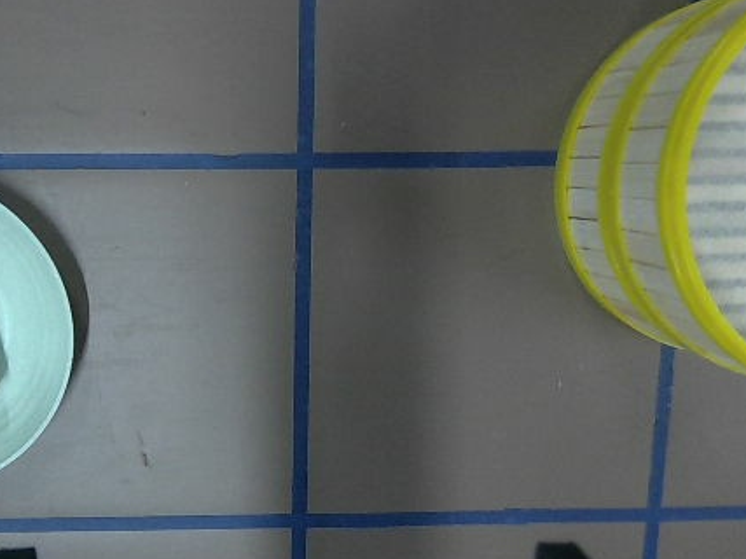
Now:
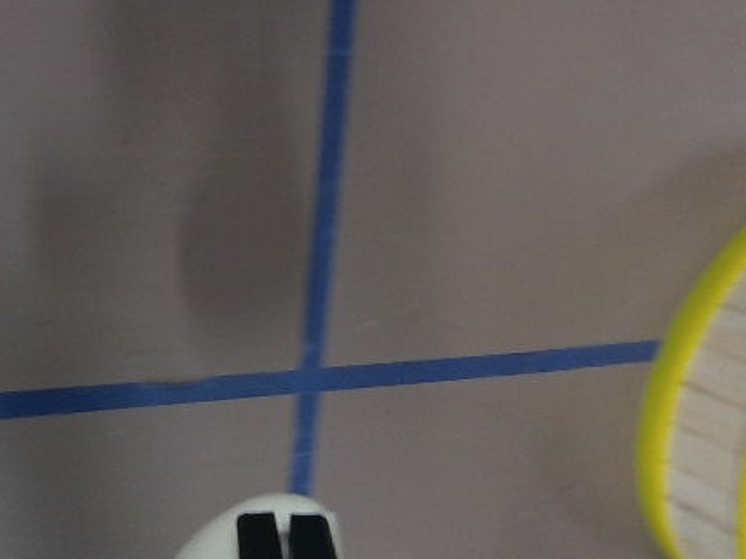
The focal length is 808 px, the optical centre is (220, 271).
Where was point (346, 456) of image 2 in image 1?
[333, 214]
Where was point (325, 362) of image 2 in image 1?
[315, 149]
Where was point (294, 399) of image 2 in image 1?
[295, 172]
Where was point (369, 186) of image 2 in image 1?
[336, 37]
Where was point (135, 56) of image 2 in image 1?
out of view
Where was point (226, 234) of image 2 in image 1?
[248, 65]
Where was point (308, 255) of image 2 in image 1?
[299, 80]
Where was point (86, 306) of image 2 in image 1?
[168, 106]
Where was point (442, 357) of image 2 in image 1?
[395, 150]
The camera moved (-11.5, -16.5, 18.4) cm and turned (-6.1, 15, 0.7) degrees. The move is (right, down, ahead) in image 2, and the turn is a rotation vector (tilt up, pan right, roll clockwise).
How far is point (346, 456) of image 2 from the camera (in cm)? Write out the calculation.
In image 1: (333, 214)
Lens distortion: small
Without the rotation = (333, 214) rotated by (6.1, -15, -0.7) degrees = (119, 126)
Disparity in y = 126 - 456 = -330 px
Pixels from centre = 126 - 271 = -145 px
Depth = (focal length * move down - pixels from centre * move ahead) / disparity = (808 * (-16.5) - (-145) * 18.4) / (-330) = (-13332 - (-2668)) / (-330) = -10664 / (-330) = 32.3 cm
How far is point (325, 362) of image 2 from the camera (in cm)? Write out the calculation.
In image 1: (315, 149)
Lens distortion: small
Without the rotation = (315, 149) rotated by (6.1, -15, -0.7) degrees = (100, 58)
Disparity in y = 58 - 362 = -304 px
Pixels from centre = 58 - 271 = -213 px
Depth = (focal length * move down - pixels from centre * move ahead) / disparity = (808 * (-16.5) - (-213) * 18.4) / (-304) = (-13332 - (-3919.2)) / (-304) = -9412.8 / (-304) = 31.0 cm
